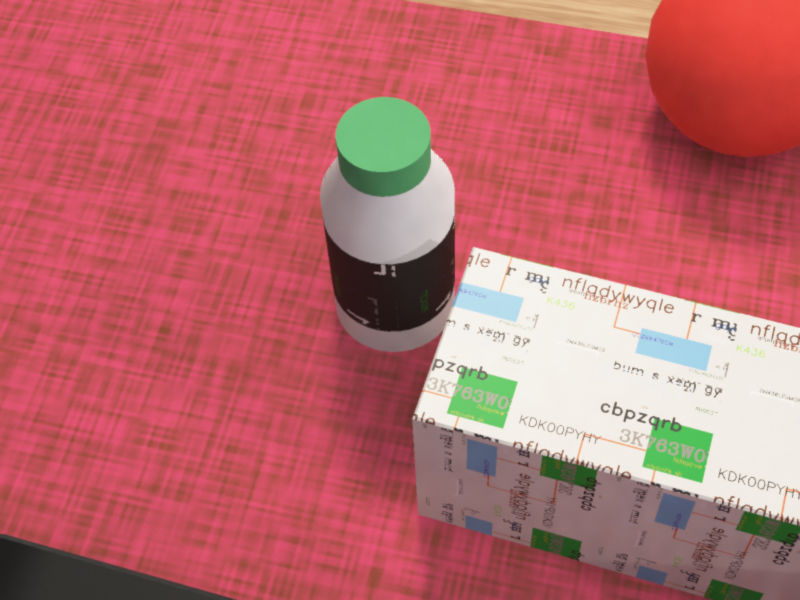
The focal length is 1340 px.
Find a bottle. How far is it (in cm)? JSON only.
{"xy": [389, 227], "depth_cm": 43.1}
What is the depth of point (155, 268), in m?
0.518
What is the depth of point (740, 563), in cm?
41.0
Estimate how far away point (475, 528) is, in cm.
45.4
